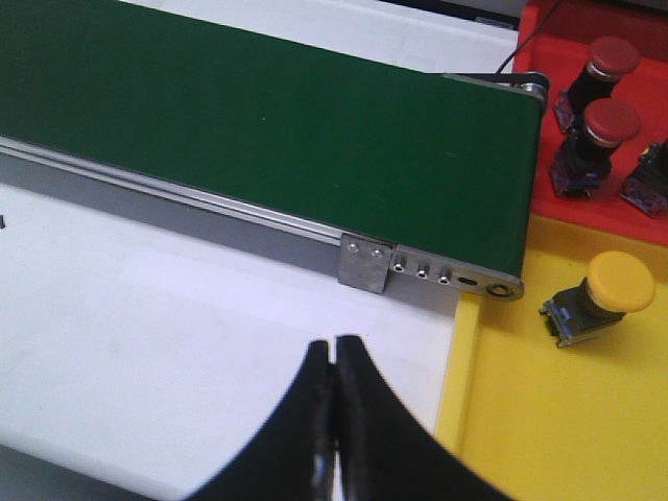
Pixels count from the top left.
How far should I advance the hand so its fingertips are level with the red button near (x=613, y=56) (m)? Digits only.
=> 0.320
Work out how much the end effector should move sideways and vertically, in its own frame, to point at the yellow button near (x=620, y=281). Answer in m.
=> right: 0.162; down: 0.056
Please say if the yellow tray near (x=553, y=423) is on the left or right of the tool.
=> right
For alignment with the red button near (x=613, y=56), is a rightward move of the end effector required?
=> yes
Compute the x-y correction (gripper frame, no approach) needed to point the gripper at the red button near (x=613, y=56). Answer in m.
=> right: 0.209; up: 0.062
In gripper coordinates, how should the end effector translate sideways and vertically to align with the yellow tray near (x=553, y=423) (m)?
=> right: 0.138; down: 0.155
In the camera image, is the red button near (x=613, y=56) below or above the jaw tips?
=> above
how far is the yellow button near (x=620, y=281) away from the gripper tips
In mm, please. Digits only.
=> 243
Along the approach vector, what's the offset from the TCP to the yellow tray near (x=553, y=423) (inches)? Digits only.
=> 6.7
